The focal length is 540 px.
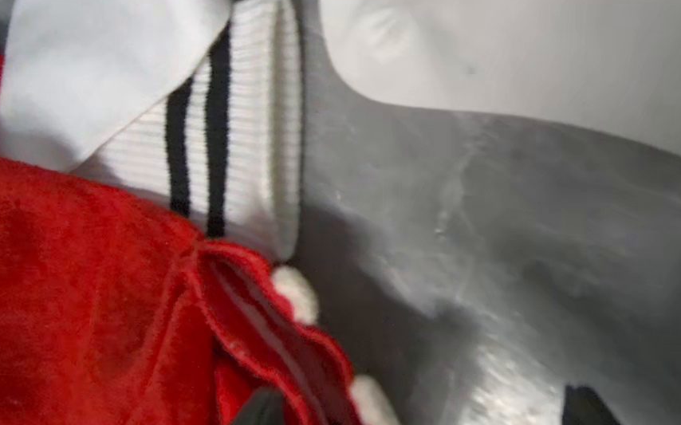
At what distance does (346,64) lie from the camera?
0.145m

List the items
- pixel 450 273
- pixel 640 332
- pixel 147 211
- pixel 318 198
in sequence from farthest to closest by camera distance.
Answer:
pixel 147 211 > pixel 318 198 > pixel 450 273 > pixel 640 332

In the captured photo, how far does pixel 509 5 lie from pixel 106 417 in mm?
145

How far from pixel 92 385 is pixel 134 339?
0.017 metres

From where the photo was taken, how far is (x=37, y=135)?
8.04 inches

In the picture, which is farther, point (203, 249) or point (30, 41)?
point (30, 41)

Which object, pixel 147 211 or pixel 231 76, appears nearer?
pixel 231 76

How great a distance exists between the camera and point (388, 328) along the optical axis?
0.496 ft

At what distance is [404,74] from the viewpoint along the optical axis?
13.5cm

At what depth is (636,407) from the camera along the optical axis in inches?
4.66

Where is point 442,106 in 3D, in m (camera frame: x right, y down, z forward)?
(0.027, -0.025, 0.131)

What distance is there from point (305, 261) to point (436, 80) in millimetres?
65

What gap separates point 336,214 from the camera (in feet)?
0.513

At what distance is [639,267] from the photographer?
0.372 feet

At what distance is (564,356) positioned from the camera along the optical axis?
0.125 m

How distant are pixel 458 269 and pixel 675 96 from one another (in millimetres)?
63

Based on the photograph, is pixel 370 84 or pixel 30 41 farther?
pixel 30 41

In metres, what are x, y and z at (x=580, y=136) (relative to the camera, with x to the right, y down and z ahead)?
(0.055, -0.016, 0.115)

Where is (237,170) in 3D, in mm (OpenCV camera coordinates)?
(-29, -13, 166)

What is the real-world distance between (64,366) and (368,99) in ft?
0.419

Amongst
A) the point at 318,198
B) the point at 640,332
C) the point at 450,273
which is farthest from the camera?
the point at 318,198

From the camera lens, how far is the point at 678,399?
0.372ft

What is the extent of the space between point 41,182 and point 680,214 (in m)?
0.192
